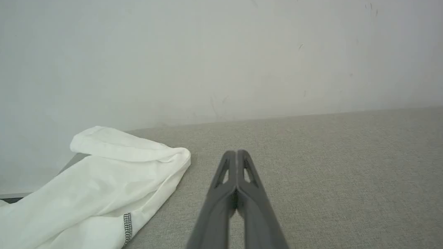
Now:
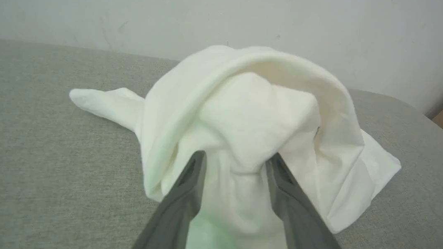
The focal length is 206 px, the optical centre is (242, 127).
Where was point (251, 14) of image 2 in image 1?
[321, 64]
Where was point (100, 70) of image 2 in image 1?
[228, 141]
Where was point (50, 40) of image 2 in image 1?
[177, 118]
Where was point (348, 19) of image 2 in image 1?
[418, 41]
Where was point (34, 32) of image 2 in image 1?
[168, 114]
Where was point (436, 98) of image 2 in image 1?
out of view
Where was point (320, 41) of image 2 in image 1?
[393, 68]
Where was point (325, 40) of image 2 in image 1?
[398, 65]
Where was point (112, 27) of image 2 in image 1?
[216, 100]
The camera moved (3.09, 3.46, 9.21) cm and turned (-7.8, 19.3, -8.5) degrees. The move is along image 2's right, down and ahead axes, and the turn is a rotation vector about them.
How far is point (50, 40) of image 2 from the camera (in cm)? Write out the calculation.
In image 1: (177, 118)
Lens distortion: too large to triangulate
Depth by eye ≈ 40.2 cm
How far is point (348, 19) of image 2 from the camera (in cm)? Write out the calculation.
In image 1: (418, 41)
Lens distortion: too large to triangulate
Depth by eye ≈ 52.1 cm
